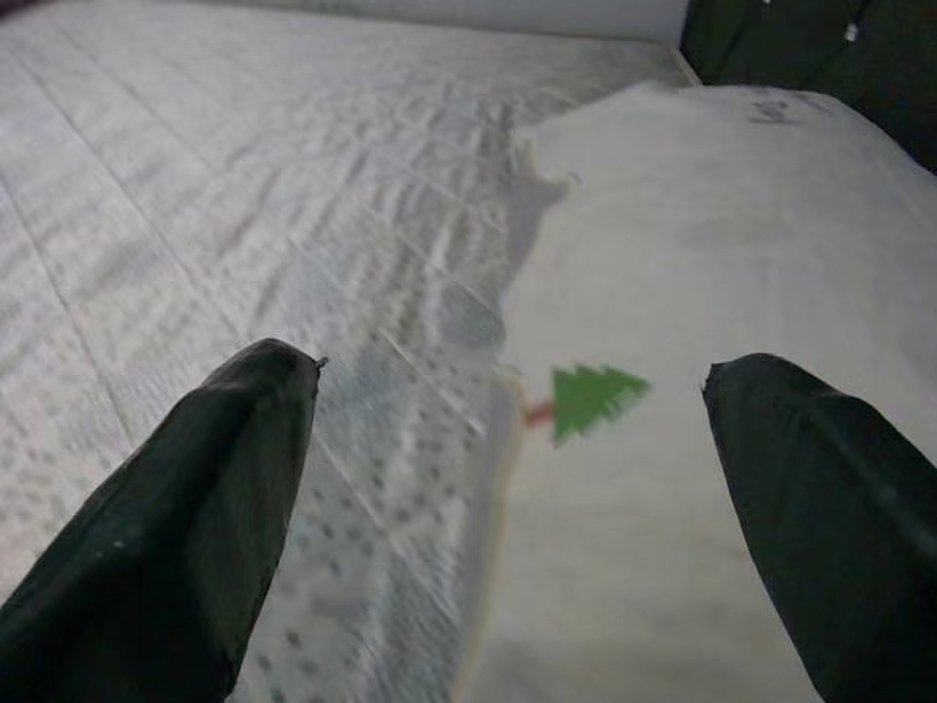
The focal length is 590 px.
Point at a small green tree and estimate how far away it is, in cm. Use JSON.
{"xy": [587, 396], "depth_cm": 26.8}
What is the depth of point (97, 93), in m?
0.850
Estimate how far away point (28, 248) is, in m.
0.539
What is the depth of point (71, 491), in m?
0.349
